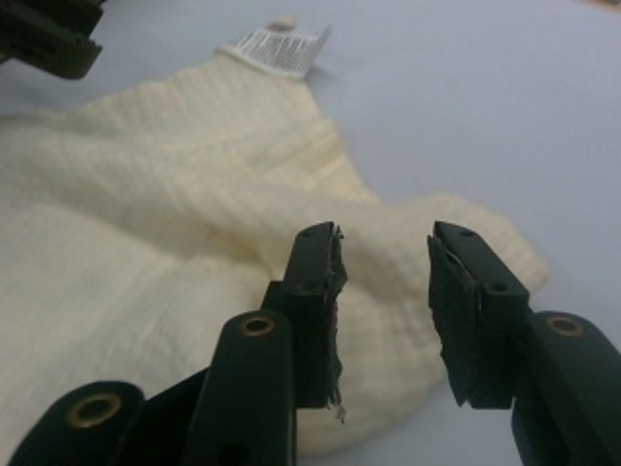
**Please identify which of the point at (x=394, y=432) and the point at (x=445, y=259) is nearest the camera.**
The point at (x=445, y=259)

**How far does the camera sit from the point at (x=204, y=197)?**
20.1 centimeters

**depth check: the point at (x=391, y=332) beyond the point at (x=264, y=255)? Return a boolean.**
False

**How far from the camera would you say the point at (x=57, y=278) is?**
21.2 centimeters

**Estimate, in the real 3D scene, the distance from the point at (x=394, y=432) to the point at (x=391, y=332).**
3.7 centimeters

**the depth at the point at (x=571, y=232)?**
18.7 centimeters

